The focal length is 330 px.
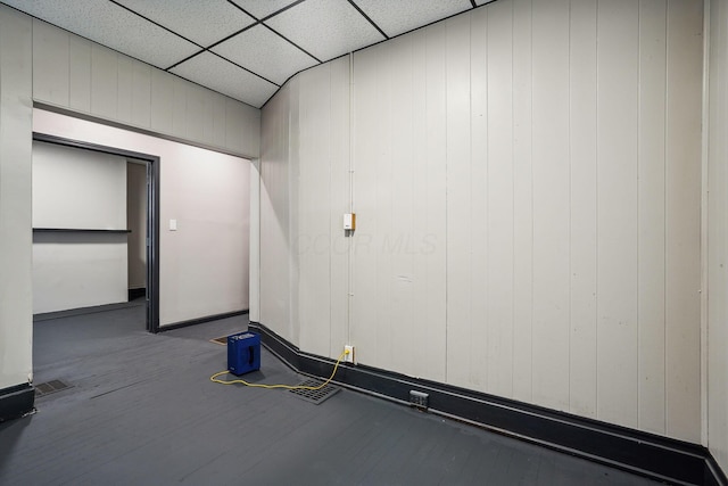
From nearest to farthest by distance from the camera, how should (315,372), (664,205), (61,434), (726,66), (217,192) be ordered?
(726,66) → (664,205) → (61,434) → (315,372) → (217,192)

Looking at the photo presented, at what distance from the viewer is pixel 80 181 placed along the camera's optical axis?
4.90 m

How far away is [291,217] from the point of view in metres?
2.90

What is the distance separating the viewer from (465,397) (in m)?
2.01

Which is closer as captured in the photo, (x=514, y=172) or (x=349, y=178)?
(x=514, y=172)

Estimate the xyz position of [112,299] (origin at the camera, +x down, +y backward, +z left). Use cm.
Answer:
(91, -527, 401)

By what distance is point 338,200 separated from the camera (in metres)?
2.58

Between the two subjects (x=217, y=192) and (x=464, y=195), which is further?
(x=217, y=192)

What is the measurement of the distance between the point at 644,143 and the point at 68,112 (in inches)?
138

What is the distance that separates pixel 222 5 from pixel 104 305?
5090 mm

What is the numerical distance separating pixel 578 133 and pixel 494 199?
519 millimetres

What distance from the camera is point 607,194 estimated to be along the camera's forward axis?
1.65 m

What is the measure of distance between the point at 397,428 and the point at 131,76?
3.20 meters

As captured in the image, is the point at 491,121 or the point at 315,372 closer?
the point at 491,121

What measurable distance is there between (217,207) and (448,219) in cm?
367

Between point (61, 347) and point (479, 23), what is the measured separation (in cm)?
459

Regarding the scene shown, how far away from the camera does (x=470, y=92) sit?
6.60 feet

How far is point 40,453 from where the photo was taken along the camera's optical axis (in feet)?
5.55

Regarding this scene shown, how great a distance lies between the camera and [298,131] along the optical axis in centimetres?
284

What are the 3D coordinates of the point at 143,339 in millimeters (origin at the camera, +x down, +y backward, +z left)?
(1061, -3631, 2416)

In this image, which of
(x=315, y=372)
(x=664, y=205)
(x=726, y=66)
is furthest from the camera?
(x=315, y=372)

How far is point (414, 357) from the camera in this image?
7.32 ft

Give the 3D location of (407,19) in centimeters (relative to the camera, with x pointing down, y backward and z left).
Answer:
(-142, -211, -28)
